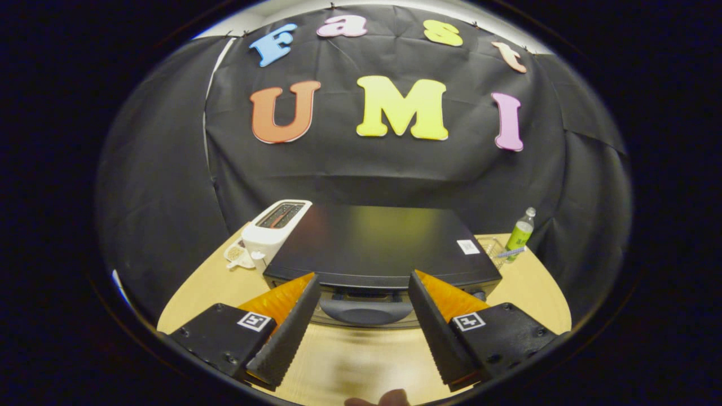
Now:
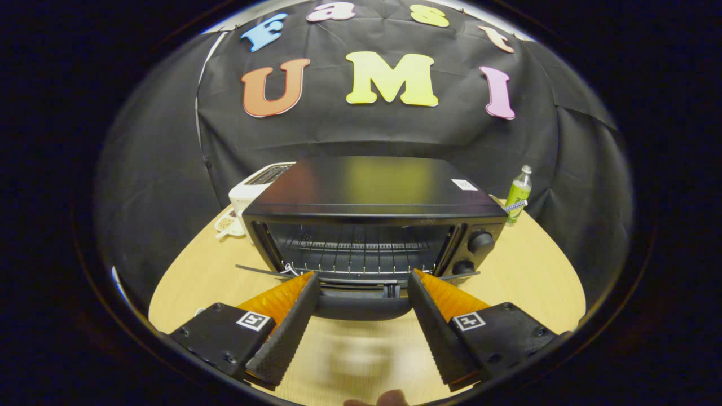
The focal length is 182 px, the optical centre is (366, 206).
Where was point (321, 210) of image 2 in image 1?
[337, 279]
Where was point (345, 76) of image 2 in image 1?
[356, 104]
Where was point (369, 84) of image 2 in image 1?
[380, 115]
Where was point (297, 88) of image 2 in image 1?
[307, 115]
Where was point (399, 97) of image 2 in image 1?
[410, 130]
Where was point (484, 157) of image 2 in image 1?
[490, 190]
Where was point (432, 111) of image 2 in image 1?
[441, 146]
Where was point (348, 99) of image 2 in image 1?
[359, 131]
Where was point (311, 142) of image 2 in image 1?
[320, 175]
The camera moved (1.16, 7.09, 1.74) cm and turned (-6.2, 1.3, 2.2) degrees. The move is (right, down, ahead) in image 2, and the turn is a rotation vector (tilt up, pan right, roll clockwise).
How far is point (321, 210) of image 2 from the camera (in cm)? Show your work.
Same point in image 1: (337, 279)
Lens distortion: too large to triangulate
Depth by eye ≈ 18.0 cm
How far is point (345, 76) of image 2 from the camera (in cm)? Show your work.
Same point in image 1: (356, 104)
Lens distortion: too large to triangulate
Depth by eye ≈ 48.4 cm
